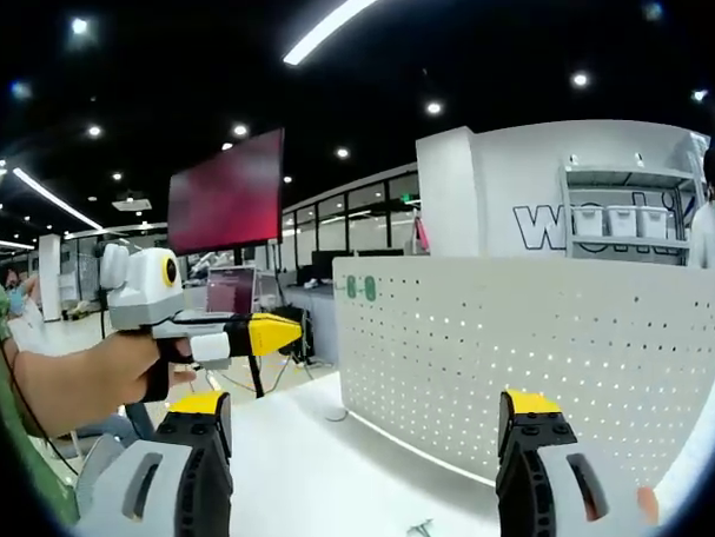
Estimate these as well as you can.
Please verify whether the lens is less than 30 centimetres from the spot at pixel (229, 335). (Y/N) Y
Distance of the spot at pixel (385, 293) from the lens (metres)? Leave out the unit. 0.42
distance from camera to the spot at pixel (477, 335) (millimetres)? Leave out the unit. 292
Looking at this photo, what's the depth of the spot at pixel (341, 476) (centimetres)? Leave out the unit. 32
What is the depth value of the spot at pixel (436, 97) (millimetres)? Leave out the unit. 2432
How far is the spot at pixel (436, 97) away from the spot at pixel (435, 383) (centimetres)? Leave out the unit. 322
